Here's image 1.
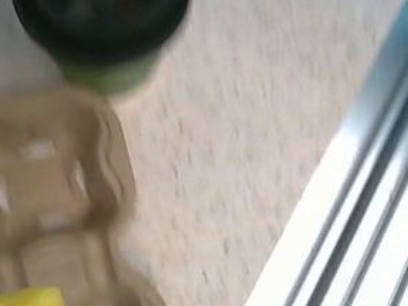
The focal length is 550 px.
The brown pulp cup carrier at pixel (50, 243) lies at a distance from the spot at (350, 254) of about 7.7 in.
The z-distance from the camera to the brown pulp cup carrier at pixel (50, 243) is 12.3 in.
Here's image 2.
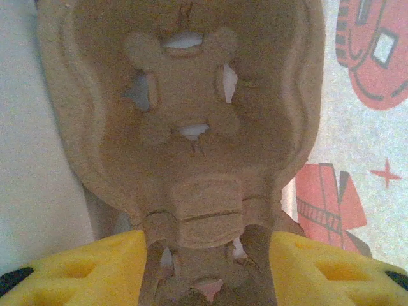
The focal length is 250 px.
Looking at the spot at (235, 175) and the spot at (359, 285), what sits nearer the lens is the spot at (359, 285).
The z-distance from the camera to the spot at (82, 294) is 2.1 in.
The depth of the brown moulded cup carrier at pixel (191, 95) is 4.4 in.
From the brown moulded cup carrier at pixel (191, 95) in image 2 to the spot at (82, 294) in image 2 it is 3.3 in.
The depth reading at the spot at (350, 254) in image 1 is 14.8 in.
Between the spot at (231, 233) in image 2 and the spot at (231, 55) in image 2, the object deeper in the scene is the spot at (231, 55) in image 2.
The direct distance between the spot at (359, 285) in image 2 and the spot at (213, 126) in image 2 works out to 3.2 in.
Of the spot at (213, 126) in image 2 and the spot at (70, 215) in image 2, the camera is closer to the spot at (70, 215) in image 2.
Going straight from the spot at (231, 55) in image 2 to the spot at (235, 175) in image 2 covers 2.1 in.
